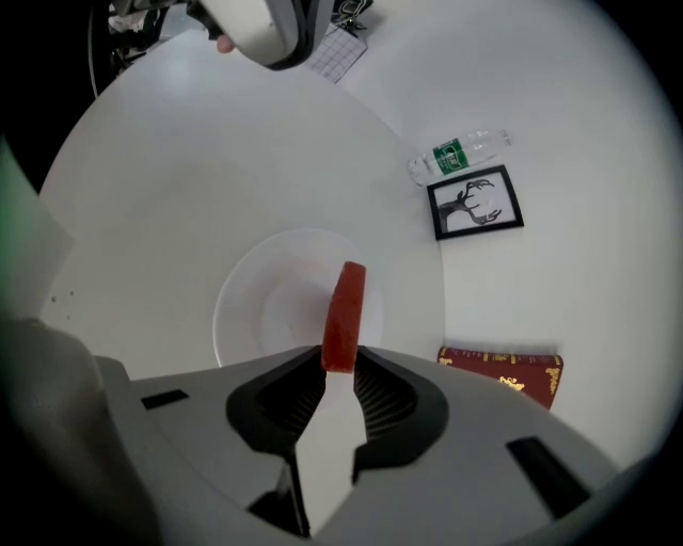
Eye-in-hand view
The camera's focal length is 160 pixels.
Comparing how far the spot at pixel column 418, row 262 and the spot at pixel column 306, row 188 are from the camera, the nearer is the spot at pixel column 306, row 188.
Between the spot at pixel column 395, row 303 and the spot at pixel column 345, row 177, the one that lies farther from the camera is the spot at pixel column 395, row 303.
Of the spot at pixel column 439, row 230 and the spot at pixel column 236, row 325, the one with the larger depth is the spot at pixel column 439, row 230.
